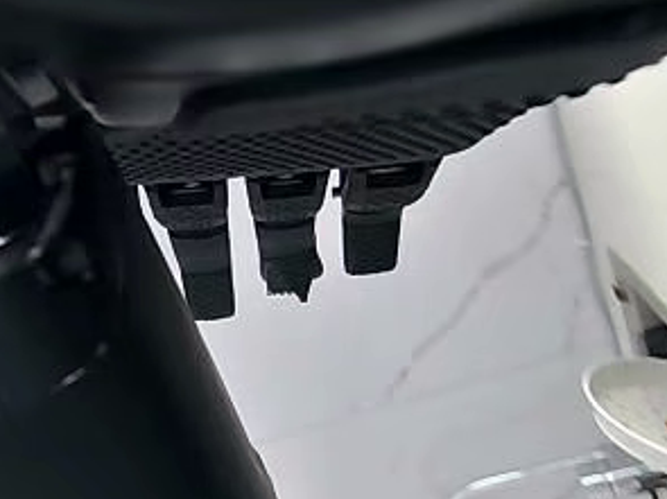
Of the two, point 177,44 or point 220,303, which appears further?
point 220,303

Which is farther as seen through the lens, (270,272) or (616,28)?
(270,272)

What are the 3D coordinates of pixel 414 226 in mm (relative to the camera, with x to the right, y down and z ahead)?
(102, -26, 947)

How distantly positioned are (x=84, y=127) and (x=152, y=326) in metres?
0.022

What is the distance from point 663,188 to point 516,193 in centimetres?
30.9

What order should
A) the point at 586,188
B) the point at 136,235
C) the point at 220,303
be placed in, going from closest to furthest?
the point at 136,235
the point at 220,303
the point at 586,188

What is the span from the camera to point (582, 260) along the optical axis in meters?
0.954

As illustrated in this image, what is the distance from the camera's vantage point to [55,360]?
66 mm

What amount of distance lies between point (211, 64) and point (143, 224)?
26 mm

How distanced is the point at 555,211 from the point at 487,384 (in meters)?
0.258

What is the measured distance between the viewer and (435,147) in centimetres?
10.2

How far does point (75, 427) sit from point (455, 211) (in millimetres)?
889

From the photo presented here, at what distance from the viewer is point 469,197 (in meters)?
0.932

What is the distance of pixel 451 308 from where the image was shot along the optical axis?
0.984 metres

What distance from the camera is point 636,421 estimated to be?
0.676 metres

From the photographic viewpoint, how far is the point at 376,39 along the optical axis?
56 mm

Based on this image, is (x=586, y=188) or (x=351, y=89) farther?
(x=586, y=188)

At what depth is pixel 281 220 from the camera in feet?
0.504

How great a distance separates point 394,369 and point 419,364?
3.5 centimetres

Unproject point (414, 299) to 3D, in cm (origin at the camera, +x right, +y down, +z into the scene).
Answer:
(10.9, 7.1, 98.1)

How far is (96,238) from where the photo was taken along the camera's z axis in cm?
6.7

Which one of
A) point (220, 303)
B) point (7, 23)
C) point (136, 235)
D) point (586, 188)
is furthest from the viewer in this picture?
point (586, 188)

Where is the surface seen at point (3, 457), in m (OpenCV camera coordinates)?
(-0.035, 0.022, 0.066)
